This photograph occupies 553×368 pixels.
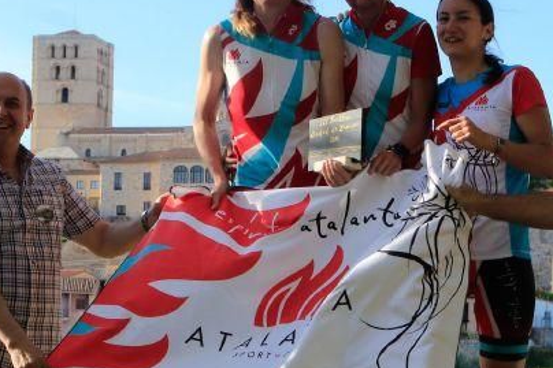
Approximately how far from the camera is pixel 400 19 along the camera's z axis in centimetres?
513

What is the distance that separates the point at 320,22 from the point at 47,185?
1.24 metres

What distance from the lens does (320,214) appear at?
4.89 meters

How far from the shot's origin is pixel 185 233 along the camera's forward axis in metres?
5.04

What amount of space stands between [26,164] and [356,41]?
1359 mm

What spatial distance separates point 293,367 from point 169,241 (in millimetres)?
808

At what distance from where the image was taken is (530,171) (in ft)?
15.8

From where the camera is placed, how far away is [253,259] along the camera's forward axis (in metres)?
4.88

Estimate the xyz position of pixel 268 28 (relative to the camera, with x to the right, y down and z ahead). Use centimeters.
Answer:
(-3, -59, 515)

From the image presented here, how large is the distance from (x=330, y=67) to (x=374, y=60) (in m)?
0.17

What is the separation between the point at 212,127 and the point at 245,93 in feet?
0.69

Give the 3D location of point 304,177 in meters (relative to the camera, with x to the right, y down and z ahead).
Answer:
(0.11, -0.03, 5.18)

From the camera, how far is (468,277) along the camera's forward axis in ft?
15.5

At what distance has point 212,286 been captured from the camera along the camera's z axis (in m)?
4.88

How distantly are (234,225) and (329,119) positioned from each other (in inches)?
21.4

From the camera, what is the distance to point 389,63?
510cm

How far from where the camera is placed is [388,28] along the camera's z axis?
5.13 metres

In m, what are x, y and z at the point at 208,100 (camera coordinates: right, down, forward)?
(-0.26, -0.32, 5.24)
